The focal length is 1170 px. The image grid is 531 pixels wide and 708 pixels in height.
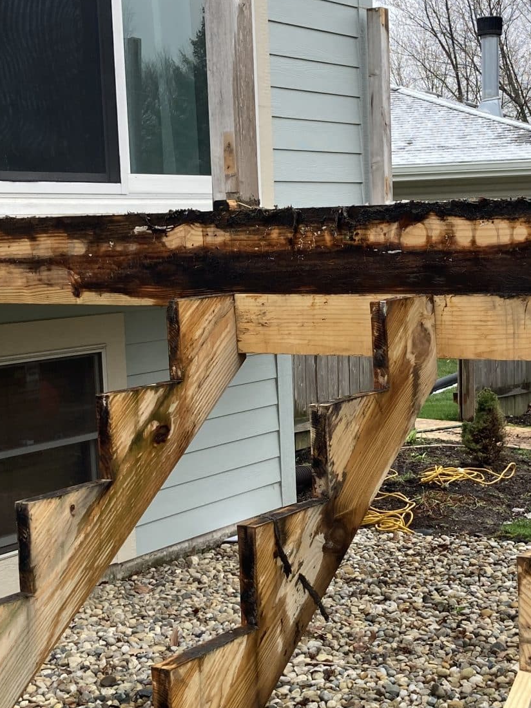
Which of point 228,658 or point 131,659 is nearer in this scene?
point 228,658

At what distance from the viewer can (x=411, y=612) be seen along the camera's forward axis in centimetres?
573

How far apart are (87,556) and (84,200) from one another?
3381 mm

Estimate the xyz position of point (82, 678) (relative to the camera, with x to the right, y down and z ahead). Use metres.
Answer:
(-0.75, 1.33, 4.80)

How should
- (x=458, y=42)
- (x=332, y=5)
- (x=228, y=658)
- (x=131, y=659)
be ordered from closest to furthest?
(x=228, y=658) → (x=131, y=659) → (x=332, y=5) → (x=458, y=42)

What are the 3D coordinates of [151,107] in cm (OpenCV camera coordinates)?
(-52, -115, 559)

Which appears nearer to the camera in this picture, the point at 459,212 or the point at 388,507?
the point at 459,212

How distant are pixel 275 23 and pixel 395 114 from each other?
31.6ft

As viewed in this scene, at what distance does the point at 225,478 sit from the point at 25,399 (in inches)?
62.1

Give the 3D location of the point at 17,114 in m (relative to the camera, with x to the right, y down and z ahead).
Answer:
(-1.04, -1.00, 5.11)

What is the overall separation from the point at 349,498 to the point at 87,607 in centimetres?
397

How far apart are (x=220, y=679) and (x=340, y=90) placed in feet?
19.5

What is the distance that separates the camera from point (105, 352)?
6.08 meters

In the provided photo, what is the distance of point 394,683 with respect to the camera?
15.6ft

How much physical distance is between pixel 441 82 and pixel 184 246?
31831 millimetres

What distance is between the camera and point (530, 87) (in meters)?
32.1

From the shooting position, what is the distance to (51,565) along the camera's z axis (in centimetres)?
201

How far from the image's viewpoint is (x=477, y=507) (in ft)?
26.4

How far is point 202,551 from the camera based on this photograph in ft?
22.1

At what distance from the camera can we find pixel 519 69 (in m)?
32.7

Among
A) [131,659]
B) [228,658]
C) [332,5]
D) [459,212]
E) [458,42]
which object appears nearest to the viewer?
[228,658]

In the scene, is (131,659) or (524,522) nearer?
(131,659)

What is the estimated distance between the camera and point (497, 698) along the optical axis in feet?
14.9
